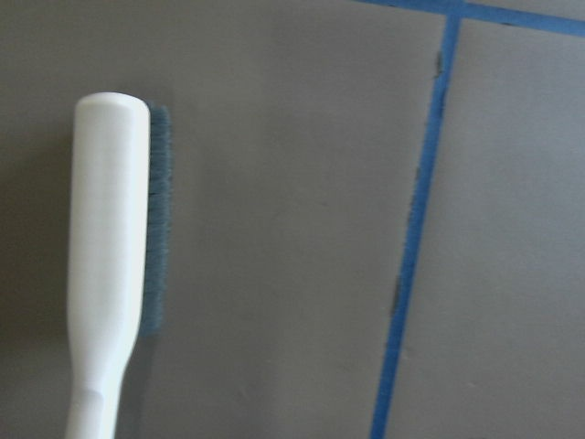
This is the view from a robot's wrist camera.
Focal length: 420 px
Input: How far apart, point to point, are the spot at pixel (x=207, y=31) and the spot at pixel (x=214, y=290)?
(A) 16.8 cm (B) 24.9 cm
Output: (A)
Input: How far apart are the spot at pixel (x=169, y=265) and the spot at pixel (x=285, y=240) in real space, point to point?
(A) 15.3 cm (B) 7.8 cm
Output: (B)
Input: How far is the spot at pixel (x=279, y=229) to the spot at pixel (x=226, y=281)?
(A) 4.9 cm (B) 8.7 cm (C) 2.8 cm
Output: (A)
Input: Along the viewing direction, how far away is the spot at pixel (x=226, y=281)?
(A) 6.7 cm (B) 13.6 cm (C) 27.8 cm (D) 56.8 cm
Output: (C)
